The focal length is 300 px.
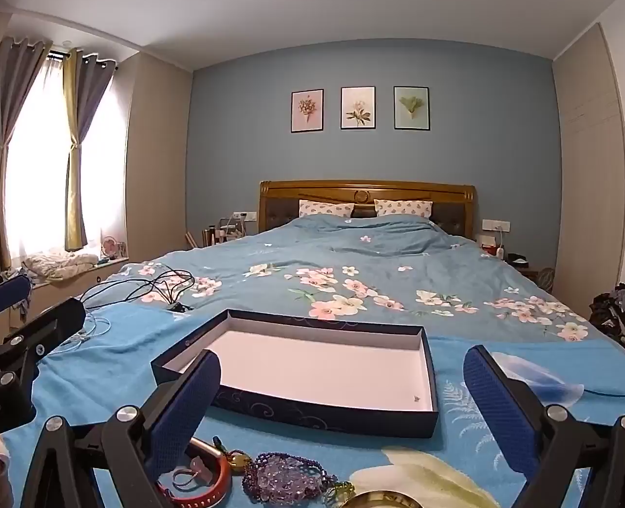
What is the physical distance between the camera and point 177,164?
2.77 m

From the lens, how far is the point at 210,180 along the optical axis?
9.326ft

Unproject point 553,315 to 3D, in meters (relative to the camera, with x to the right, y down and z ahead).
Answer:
(0.682, 0.170, 0.635)

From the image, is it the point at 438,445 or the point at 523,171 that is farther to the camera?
the point at 523,171

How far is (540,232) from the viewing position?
6.551 ft

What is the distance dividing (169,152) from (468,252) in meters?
2.76

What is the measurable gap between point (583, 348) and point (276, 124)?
2705mm

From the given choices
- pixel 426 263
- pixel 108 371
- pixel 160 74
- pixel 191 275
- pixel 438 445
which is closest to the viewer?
pixel 438 445

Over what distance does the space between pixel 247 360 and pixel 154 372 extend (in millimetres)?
122

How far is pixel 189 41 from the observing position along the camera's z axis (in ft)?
6.66

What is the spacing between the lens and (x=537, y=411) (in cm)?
5.5

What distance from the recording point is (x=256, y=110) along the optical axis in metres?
2.58

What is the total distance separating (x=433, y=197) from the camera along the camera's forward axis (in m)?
2.16

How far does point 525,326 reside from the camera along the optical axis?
0.58 metres

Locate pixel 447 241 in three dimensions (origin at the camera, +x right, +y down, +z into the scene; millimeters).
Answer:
(881, -87, 1818)

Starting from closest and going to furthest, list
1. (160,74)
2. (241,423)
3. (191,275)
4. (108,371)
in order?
(241,423) → (108,371) → (191,275) → (160,74)

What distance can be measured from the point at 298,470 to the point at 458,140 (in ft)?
8.24

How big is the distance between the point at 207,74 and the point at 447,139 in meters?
2.50

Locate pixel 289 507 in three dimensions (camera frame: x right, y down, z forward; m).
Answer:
(-0.021, 0.174, 0.151)

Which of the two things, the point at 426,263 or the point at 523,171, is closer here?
the point at 426,263

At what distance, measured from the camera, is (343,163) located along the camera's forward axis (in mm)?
2423

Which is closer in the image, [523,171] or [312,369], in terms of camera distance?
[312,369]

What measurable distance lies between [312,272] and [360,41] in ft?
7.80
